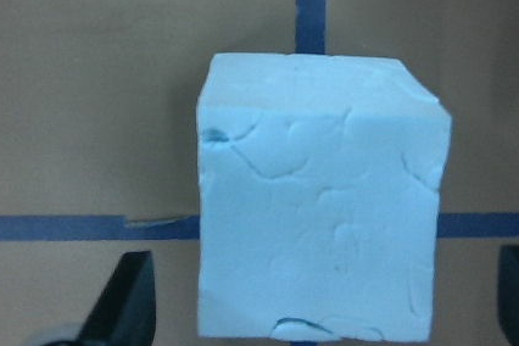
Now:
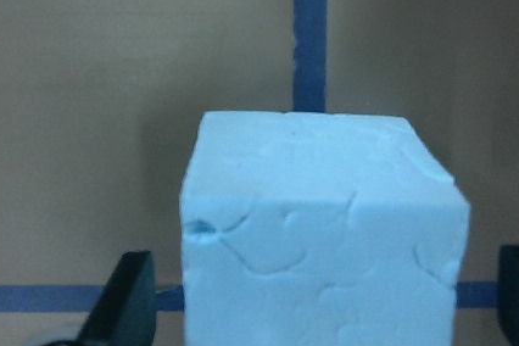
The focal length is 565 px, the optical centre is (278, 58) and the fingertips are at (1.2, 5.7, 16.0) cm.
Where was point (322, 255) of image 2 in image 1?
[322, 161]
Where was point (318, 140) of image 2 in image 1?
[318, 73]
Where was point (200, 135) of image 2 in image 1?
[211, 69]
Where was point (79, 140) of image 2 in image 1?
[100, 81]
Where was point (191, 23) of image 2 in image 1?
out of view
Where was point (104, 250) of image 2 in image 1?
[123, 183]
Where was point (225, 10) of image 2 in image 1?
out of view
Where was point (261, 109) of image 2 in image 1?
[266, 51]
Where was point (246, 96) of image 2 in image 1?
[253, 40]
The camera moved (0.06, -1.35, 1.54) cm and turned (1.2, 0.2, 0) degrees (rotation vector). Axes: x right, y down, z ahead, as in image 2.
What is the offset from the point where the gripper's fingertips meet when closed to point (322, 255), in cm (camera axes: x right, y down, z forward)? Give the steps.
Match in image 1: (322, 161)
Lens distortion: small
With the camera's turn undone = (322, 161) rotated by (-1.2, -0.2, 0) degrees = (320, 173)
Parallax in y = 173 - 255 = -82 px
Pixels from centre = 173 - 58 = 115 px
Depth = (focal length * move down - pixels from centre * move ahead) / parallax = (565 * (-1.35) - 115 * 1.54) / (-82) = (-762.75 - 177.1) / (-82) = -939.85 / (-82) = 11.5 cm
Right of the camera = (x - centre x) * depth / focal length = (322 - 278) * 11.5 / 565 = 0.9 cm
Down from the camera = (y - centre y) * depth / focal length = (255 - 58) * 11.5 / 565 = 4.0 cm
Offset = (right, down, depth) - fingertips = (0.9, 4.0, 11.5) - (1.2, 5.7, 16.0) = (-0.3, -1.7, -4.5) cm
Between the fingers? no
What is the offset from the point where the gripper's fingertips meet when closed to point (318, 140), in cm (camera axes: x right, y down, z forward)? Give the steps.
Match in image 1: (318, 73)
Lens distortion: small
With the camera's turn undone = (318, 73) rotated by (-1.2, -0.2, 0) degrees = (316, 85)
Parallax in y = 85 - 140 = -55 px
Pixels from centre = 85 - 58 = 27 px
Depth = (focal length * move down - pixels from centre * move ahead) / parallax = (565 * (-1.35) - 27 * 1.54) / (-55) = (-762.75 - 41.58) / (-55) = -804.33 / (-55) = 14.6 cm
Right of the camera = (x - centre x) * depth / focal length = (318 - 278) * 14.6 / 565 = 1.0 cm
Down from the camera = (y - centre y) * depth / focal length = (140 - 58) * 14.6 / 565 = 2.1 cm
Offset = (right, down, depth) - fingertips = (1.0, 2.1, 14.6) - (1.2, 5.7, 16.0) = (-0.2, -3.6, -1.4) cm
Between the fingers? no
